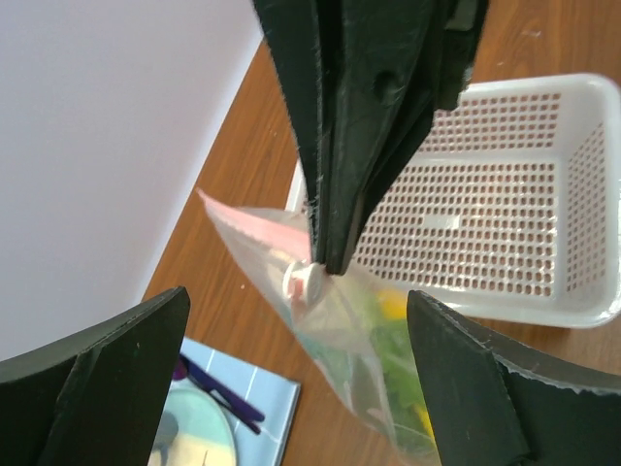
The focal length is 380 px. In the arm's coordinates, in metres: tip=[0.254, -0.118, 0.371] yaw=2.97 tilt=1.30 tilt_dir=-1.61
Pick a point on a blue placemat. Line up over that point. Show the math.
Blue placemat: at (268, 390)
Where the gripper would land: (295, 298)
Gap right in the picture: about -0.236 m
Gap up in the picture: about -0.015 m
Picture right, in the arm's axes = (cos(yaw), sin(yaw)) = (cos(2.97), sin(2.97)) = (-0.985, 0.171)
Picture up, in the arm's axes = (-sin(yaw), cos(yaw)) = (-0.171, -0.985)
Move = gap right * picture right + gap up * picture up = -0.236 * (-0.985, 0.171) + (-0.015) * (-0.171, -0.985) = (0.235, -0.026) m
Goal = tip + move = (0.254, -0.118) + (0.235, -0.026) = (0.489, -0.144) m
Length of the move = sqrt(0.235^2 + (-0.026)^2) = 0.236 m
Already lined up (within 0.02 m)? 0.236 >= 0.02, so no
